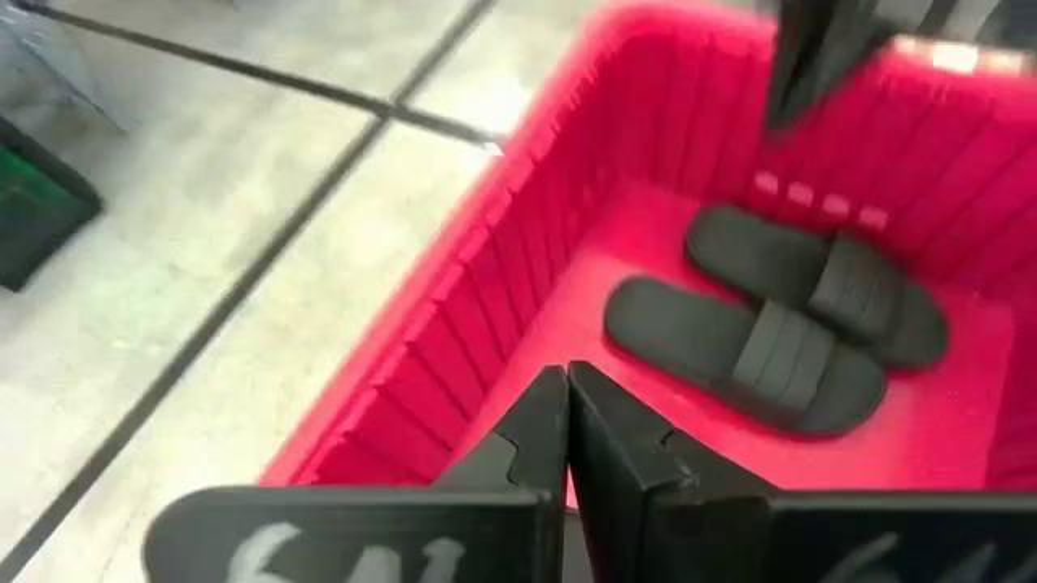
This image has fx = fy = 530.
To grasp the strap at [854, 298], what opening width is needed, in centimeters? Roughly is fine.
7 cm.

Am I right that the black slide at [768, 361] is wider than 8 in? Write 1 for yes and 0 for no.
0

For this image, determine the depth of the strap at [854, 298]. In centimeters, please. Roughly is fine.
44 cm.

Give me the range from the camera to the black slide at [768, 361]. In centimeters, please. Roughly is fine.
43 cm.

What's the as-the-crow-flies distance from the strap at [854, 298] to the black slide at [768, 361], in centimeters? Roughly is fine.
10 cm.

